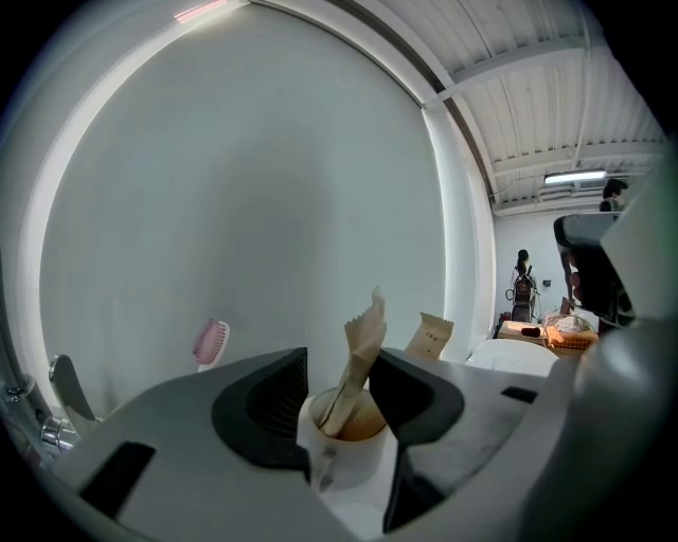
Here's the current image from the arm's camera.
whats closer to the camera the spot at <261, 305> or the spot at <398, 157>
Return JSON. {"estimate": "spot at <261, 305>"}
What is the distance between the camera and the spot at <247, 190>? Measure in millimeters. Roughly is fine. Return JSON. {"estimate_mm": 276}
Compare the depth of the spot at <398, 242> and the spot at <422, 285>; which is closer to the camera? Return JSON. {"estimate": "spot at <398, 242>"}
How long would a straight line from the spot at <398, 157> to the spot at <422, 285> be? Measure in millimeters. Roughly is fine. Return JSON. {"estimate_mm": 622}
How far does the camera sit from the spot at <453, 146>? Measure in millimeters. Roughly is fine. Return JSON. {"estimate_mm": 896}
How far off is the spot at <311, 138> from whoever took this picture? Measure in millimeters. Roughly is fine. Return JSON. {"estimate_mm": 366}
